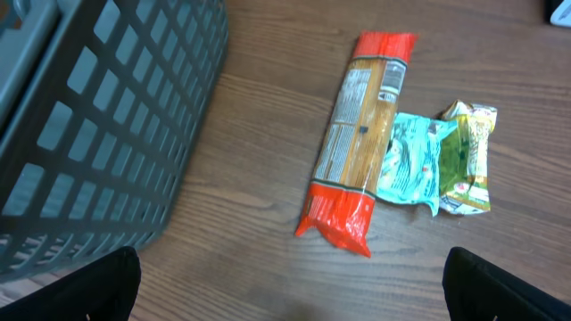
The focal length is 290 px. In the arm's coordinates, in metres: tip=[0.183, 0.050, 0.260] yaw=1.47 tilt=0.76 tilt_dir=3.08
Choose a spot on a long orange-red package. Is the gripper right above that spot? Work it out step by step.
Long orange-red package: at (340, 201)
Going straight down, the gripper lands at: (294, 255)
Error right in the picture ≈ 0.053 m
Error up in the picture ≈ 0.060 m
Picture right, in the arm's axes = (cos(yaw), sin(yaw)) = (cos(1.47), sin(1.47)) = (0.101, 0.995)
Picture up, in the arm's axes = (-sin(yaw), cos(yaw)) = (-0.995, 0.101)
Move = error right × picture right + error up × picture up = 0.053 × (0.101, 0.995) + 0.060 × (-0.995, 0.101) = (-0.054, 0.059) m
Target = tip + move = (0.183, 0.050) + (-0.054, 0.059) = (0.129, 0.109) m
Distance to move = √((-0.054)² + 0.059²) = 0.080 m
Lined up (within 0.02 m)? 0.080 ≥ 0.02, so no
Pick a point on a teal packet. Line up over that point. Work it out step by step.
Teal packet: at (409, 177)
Going straight down, the gripper lands at: (294, 255)
Error right in the picture ≈ 0.136 m
Error up in the picture ≈ 0.088 m
Picture right, in the arm's axes = (cos(yaw), sin(yaw)) = (cos(1.47), sin(1.47)) = (0.101, 0.995)
Picture up, in the arm's axes = (-sin(yaw), cos(yaw)) = (-0.995, 0.101)
Move = error right × picture right + error up × picture up = 0.136 × (0.101, 0.995) + 0.088 × (-0.995, 0.101) = (-0.074, 0.144) m
Target = tip + move = (0.183, 0.050) + (-0.074, 0.144) = (0.109, 0.194) m
Distance to move = √((-0.074)² + 0.144²) = 0.162 m
Already lined up (within 0.02 m)? 0.162 ≥ 0.02, so no
